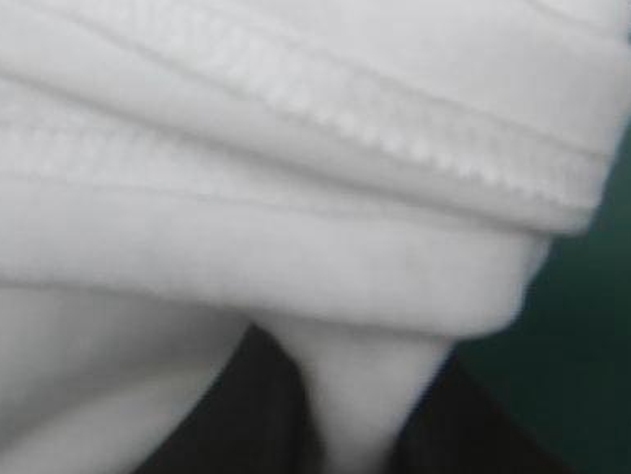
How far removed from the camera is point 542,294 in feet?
0.514

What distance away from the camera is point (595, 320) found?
0.157m

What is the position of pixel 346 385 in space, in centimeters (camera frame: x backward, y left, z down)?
(-9.2, -0.3, 1.6)

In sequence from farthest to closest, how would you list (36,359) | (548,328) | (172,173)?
1. (548,328)
2. (36,359)
3. (172,173)

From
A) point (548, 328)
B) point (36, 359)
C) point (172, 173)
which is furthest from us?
point (548, 328)

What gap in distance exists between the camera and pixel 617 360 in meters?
0.158

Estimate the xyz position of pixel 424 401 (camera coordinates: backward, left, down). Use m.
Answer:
(-0.090, -0.012, 0.018)

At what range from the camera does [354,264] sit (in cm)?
8.0

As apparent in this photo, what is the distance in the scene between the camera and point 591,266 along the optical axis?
155 millimetres

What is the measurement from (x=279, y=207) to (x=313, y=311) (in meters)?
0.011

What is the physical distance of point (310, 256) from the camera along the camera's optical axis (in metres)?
0.080

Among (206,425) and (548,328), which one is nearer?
(206,425)

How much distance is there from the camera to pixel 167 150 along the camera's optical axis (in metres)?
0.078

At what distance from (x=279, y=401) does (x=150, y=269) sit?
0.86 inches

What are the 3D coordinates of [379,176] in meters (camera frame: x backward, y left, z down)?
(-0.076, -0.006, -0.006)

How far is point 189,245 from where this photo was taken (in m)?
0.079

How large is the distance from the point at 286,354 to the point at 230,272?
2.3cm

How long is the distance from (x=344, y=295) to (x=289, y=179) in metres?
0.013

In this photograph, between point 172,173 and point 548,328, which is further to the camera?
point 548,328

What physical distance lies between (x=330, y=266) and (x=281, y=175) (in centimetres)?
1.0

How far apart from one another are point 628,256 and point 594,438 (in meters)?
0.036

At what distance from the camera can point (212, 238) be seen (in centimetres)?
7.9
